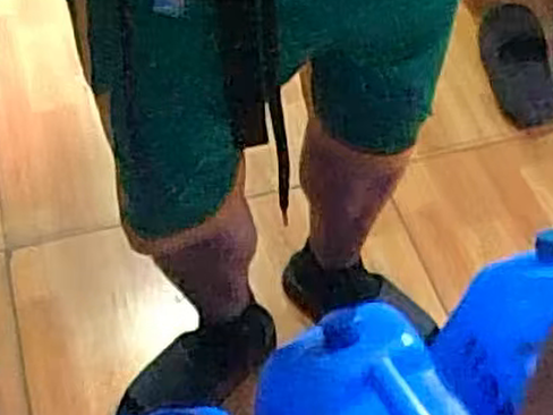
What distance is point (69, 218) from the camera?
1.225 metres

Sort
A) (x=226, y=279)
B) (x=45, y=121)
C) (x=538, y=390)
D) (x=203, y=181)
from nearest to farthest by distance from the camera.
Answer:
(x=538, y=390) → (x=203, y=181) → (x=226, y=279) → (x=45, y=121)

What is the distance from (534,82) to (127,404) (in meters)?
0.908

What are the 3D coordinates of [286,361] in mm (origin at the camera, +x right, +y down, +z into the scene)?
(9, 144, 788)

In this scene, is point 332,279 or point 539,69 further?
point 539,69

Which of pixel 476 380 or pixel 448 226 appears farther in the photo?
pixel 448 226

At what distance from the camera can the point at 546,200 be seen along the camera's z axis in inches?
53.52

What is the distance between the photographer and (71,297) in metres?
1.165

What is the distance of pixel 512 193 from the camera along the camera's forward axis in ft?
4.481

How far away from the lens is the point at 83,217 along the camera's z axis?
1232mm

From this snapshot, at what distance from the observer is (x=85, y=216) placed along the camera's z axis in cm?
123.4

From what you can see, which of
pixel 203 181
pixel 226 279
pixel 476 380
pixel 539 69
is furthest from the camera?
pixel 539 69

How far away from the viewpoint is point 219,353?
40.88 inches

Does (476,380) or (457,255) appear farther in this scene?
(457,255)

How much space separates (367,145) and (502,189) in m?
0.578

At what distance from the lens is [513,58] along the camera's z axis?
151.6 cm

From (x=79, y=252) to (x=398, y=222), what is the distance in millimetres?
484

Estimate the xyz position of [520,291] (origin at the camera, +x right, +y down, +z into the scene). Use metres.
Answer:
(0.238, 0.082, 0.829)

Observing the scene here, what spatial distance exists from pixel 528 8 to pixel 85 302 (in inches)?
38.41

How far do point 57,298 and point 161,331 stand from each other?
6.01 inches

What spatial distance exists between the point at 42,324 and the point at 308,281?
37.3 centimetres

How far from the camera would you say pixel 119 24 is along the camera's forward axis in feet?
2.082

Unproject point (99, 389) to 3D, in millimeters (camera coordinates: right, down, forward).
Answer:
(-236, 242, 1106)
